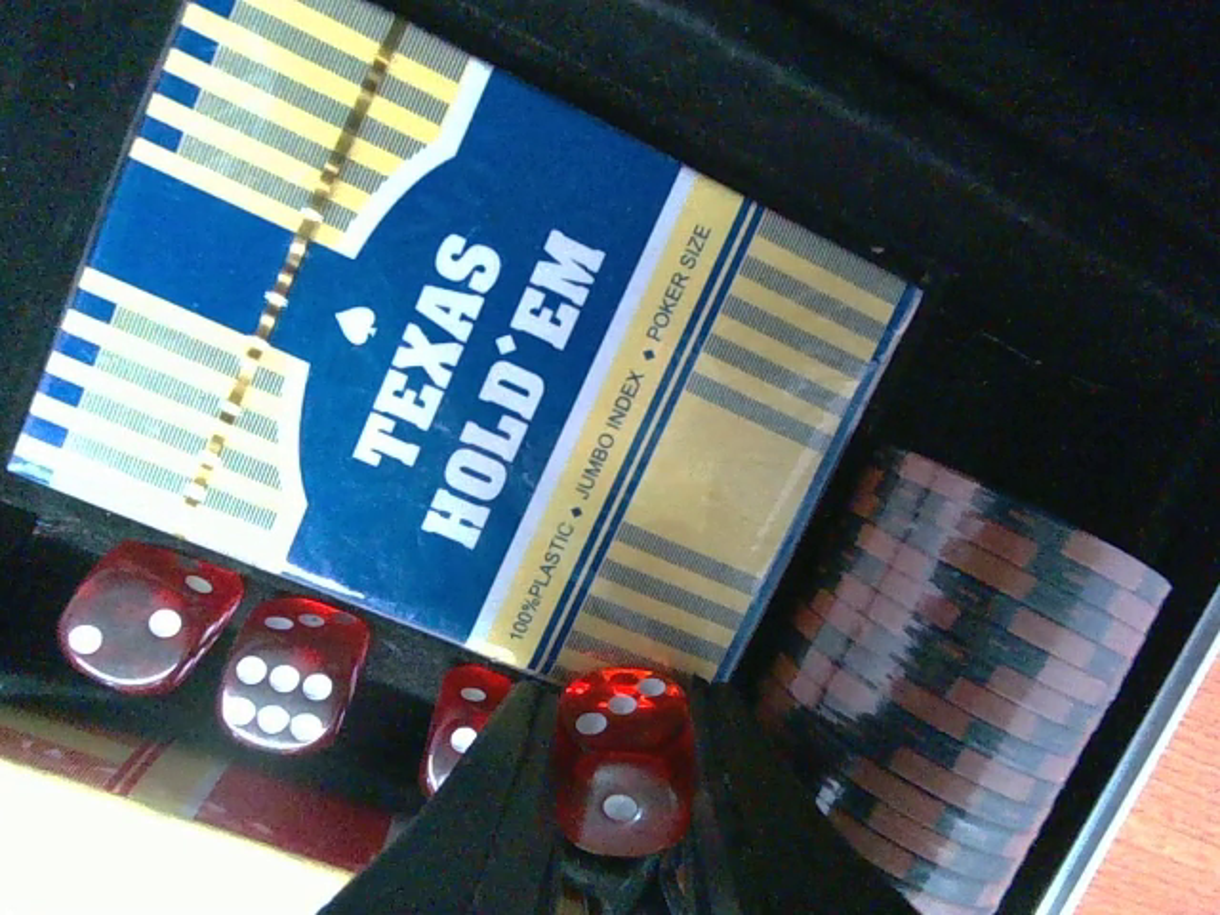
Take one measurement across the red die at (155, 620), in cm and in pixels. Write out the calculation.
Physical span ≈ 1.7 cm
Endpoints: (88, 574), (202, 653)
Apparent span = sqrt((202 - 88)^2 + (653 - 574)^2) = 139 px
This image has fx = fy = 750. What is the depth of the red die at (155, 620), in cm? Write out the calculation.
Depth = focal length * physical span / apparent span = 750 * 1.7 / 139 = 9.2 cm
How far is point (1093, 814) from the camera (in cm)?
10.0
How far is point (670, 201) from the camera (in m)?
0.087
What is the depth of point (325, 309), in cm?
8.5
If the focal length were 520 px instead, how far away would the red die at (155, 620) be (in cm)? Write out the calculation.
Depth = focal length * physical span / apparent span = 520 * 1.7 / 139 = 6.4 cm
